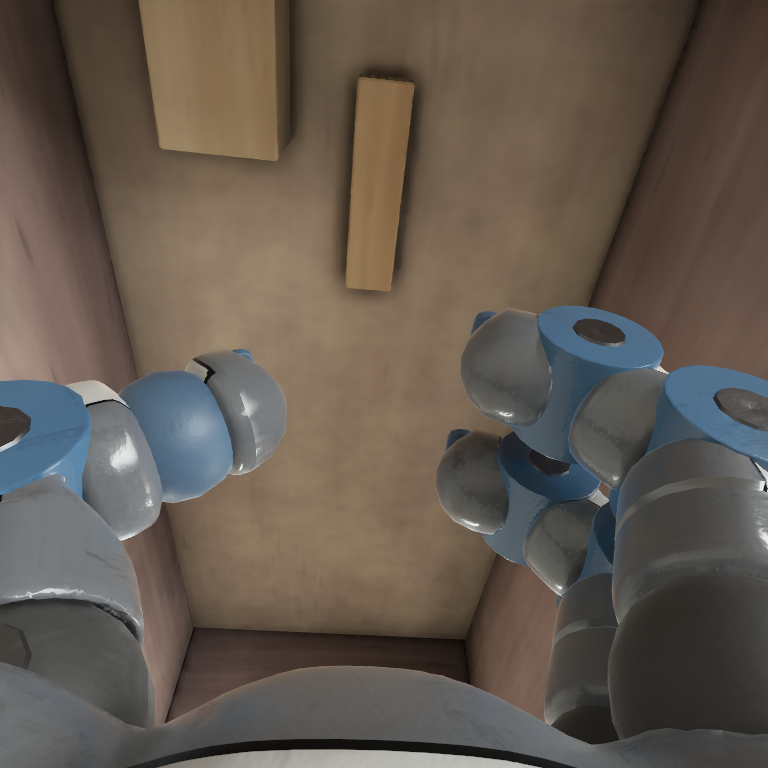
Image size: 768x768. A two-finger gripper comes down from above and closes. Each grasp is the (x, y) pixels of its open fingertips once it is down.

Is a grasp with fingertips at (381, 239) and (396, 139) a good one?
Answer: No

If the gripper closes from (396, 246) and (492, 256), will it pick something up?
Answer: No

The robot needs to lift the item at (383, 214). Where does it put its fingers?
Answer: [[322, 184], [427, 194]]

